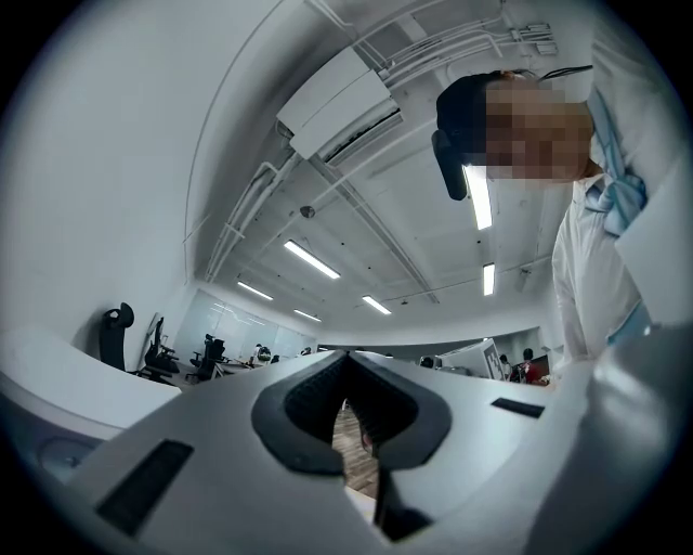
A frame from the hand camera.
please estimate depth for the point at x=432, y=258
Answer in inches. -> ~118.9 in
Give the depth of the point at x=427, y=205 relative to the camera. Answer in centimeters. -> ~215.9 cm
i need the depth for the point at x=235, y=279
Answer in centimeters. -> ~491.7 cm
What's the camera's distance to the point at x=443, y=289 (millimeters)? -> ~3780 mm
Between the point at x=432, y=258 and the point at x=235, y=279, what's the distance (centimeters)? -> ~580.8 cm
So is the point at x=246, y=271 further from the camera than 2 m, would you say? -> yes
